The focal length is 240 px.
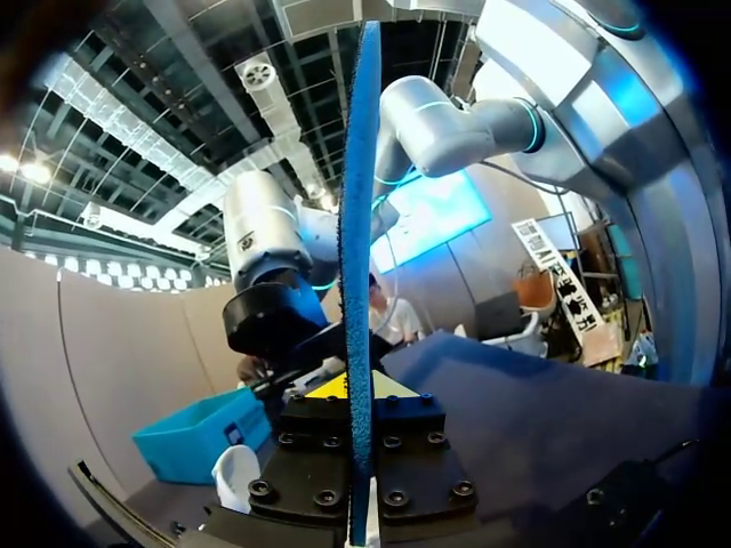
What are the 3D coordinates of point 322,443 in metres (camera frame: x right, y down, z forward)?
(-0.013, 0.052, 0.063)

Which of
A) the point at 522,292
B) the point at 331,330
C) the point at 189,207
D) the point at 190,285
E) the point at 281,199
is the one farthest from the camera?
the point at 190,285

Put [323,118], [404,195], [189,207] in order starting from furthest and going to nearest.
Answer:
[323,118] → [189,207] → [404,195]

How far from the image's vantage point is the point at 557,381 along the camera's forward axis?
250 mm

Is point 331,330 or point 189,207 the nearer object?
point 331,330

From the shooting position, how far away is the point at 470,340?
0.662 metres

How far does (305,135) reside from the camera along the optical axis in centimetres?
490.6

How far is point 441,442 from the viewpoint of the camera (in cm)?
6.0

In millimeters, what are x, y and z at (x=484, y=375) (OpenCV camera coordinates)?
(244, 192, 416)

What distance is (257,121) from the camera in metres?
3.958

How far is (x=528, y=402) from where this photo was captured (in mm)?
256

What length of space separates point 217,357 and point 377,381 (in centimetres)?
264.6

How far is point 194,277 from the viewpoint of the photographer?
5.657 metres

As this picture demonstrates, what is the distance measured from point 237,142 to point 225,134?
14.68 inches

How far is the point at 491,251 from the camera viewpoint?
1909 mm

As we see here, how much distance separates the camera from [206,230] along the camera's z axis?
17.759 ft

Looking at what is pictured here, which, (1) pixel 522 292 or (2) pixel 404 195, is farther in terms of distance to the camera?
(2) pixel 404 195

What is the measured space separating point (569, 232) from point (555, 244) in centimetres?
23.2

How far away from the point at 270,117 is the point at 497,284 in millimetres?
4484

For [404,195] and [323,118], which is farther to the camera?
[323,118]

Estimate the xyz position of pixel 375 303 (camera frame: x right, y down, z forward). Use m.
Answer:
(0.089, 0.180, 1.856)

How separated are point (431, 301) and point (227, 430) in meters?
1.895

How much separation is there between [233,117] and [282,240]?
5015mm
